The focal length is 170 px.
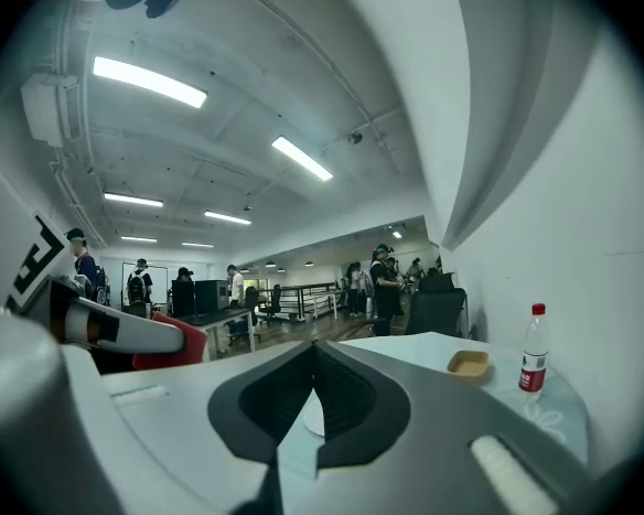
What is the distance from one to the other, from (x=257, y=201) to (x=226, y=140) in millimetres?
2198

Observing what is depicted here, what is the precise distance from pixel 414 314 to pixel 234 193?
447.6 cm

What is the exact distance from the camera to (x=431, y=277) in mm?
1346

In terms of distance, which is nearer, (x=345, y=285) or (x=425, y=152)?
(x=425, y=152)

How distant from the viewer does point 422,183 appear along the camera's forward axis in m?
2.792

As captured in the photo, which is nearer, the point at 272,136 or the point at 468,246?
the point at 468,246

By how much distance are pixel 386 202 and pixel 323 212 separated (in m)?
1.522

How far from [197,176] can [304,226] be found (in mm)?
2818

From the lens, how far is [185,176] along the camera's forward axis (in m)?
2.828

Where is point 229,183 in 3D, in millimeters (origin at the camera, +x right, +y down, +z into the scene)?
(-2112, -1723, 3401)

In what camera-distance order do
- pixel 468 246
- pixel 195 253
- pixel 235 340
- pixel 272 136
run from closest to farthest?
pixel 468 246 → pixel 272 136 → pixel 235 340 → pixel 195 253

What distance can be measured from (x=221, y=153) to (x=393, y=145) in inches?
112.57

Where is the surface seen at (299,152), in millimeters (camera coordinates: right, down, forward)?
(-297, -1414, 2043)

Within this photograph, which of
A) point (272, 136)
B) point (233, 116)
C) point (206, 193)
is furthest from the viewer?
point (206, 193)

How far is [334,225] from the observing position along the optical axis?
152.42 inches

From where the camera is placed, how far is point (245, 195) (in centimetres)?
398.6

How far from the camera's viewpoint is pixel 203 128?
1778 millimetres

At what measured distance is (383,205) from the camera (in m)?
3.246

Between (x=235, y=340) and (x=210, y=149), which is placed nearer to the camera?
(x=210, y=149)

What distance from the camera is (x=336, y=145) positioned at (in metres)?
2.361

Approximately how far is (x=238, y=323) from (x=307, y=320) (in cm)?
182.0

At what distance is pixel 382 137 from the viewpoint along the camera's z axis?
2.120 metres

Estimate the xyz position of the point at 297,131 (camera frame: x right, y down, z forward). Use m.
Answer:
(-0.359, -1.886, 2.164)
